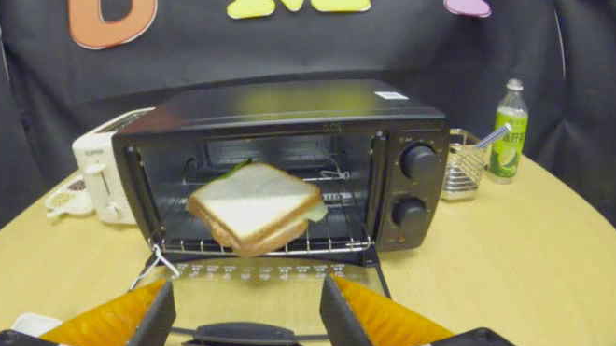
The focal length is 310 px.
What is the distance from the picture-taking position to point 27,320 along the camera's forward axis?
17.2 cm

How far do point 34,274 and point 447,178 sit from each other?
0.65 meters

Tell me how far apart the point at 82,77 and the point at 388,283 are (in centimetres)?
85.7

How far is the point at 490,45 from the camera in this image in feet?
2.22

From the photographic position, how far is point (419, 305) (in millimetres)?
271

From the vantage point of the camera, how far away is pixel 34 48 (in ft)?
1.75

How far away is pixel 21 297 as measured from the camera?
0.758 ft

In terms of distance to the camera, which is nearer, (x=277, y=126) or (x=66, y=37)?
(x=277, y=126)

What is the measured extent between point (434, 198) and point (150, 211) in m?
0.31

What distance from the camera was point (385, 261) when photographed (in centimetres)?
34.1

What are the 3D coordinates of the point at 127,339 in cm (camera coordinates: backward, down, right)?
(-7.8, 6.9, -5.9)

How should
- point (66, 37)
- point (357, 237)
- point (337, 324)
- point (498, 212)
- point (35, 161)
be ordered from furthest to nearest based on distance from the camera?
point (35, 161) > point (66, 37) > point (498, 212) > point (357, 237) > point (337, 324)

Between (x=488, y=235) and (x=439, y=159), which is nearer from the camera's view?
(x=439, y=159)

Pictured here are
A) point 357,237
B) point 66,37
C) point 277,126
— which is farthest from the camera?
point 66,37

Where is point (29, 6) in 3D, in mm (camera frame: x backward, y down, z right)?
(-470, -594, -780)

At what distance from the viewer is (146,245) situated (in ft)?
1.23

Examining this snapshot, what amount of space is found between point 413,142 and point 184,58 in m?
0.59

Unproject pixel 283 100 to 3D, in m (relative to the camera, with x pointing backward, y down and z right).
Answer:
(-0.338, -0.095, -0.026)

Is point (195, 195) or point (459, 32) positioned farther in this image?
point (459, 32)

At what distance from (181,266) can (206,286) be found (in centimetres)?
5.5

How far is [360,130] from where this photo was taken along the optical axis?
0.872 feet

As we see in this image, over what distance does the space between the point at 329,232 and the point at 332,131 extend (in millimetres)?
144

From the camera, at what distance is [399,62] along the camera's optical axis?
678mm
